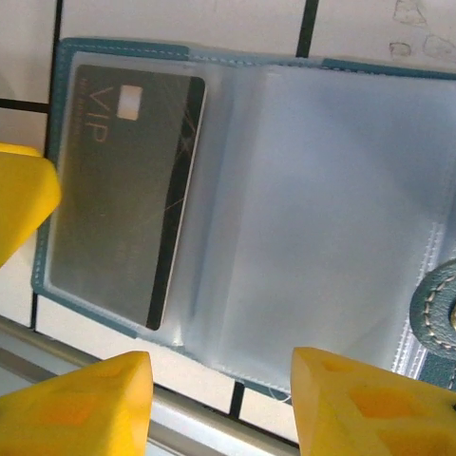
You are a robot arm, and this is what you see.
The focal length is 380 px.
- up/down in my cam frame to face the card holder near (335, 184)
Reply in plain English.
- Go up.
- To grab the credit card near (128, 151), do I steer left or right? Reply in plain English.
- My answer: left.
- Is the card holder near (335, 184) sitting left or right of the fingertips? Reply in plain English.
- My answer: right.
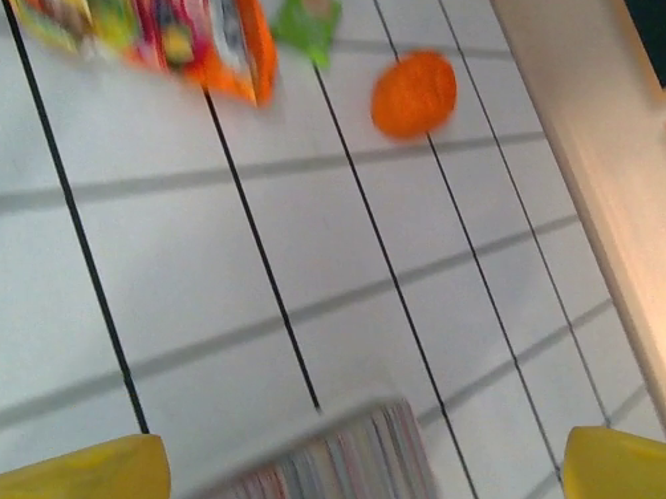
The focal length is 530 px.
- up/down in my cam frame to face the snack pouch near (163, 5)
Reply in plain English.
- Go up.
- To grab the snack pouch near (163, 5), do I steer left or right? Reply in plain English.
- My answer: left.
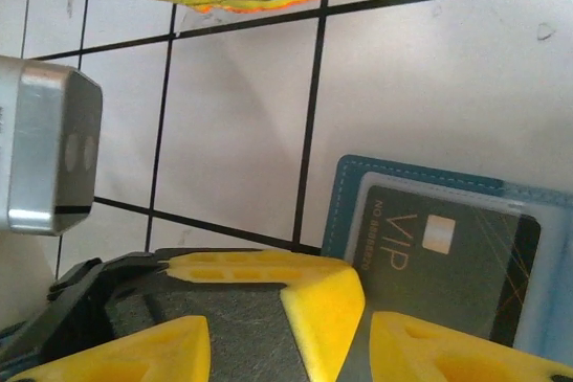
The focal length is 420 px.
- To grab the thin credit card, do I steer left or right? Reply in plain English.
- My answer: right.
